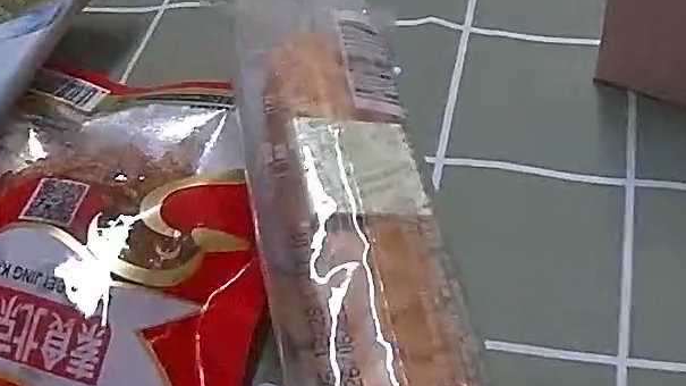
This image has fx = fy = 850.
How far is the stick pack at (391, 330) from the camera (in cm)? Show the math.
True size ≈ 3.1 cm
Endpoints: (283, 357), (466, 312)
Apparent size = √((466 − 283)² + (357 − 312)²) = 188 px
Depth = focal length × true size / apparent size = 850 × 3.1 / 188 = 14.0 cm
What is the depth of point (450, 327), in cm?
13.7
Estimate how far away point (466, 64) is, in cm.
23.2
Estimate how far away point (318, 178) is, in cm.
15.1
